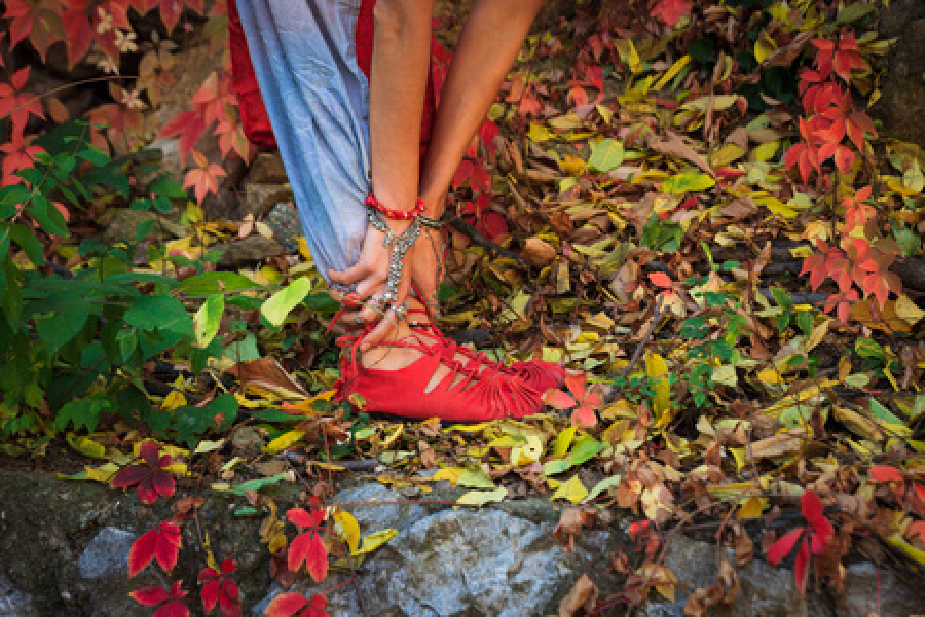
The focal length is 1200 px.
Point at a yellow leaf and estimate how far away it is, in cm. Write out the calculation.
Position in the image: (798, 397)
Opposite edges: (761, 412), (837, 381)
Apparent size = √((837 - 761)² + (412 - 381)²) = 82 px
True size ≈ 9.1 cm
Depth = focal length · true size / apparent size = 1200 · 9.1 / 82 = 133.2 cm
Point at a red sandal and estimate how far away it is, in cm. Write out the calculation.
Position in the image: (442, 395)
Opposite edges: (342, 373), (541, 404)
Apparent size = √((541 - 342)² + (404 - 373)²) = 201 px
True size ≈ 23.7 cm
Depth = focal length · true size / apparent size = 1200 · 23.7 / 201 = 141.5 cm
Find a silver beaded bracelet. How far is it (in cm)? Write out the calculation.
Position in the image: (395, 251)
Opposite edges: (383, 214), (393, 307)
Apparent size = √((393 - 383)² + (307 - 214)²) = 94 px
True size ≈ 10.9 cm
Depth = focal length · true size / apparent size = 1200 · 10.9 / 94 = 139.1 cm
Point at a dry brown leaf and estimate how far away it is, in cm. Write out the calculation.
Position in the image: (268, 377)
Opposite edges: (235, 365), (309, 395)
Apparent size = √((309 - 235)² + (395 - 365)²) = 80 px
True size ≈ 9.9 cm
Depth = focal length · true size / apparent size = 1200 · 9.9 / 80 = 148.5 cm
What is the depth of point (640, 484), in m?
1.184
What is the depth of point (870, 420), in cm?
125.9
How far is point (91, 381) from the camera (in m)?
1.350
